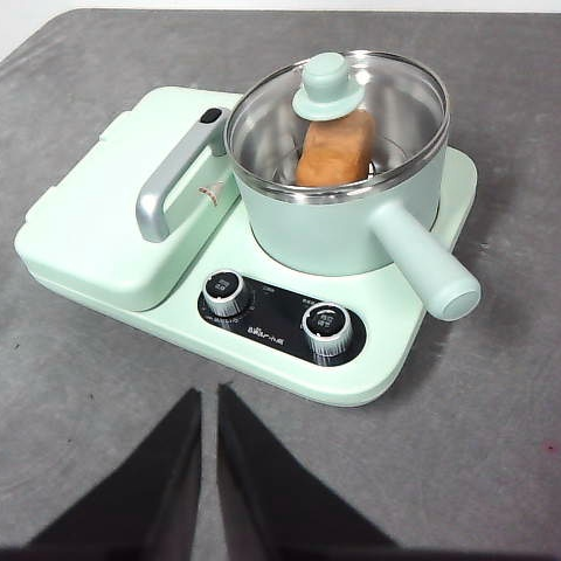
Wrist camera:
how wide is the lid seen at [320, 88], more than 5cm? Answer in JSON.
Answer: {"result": true}
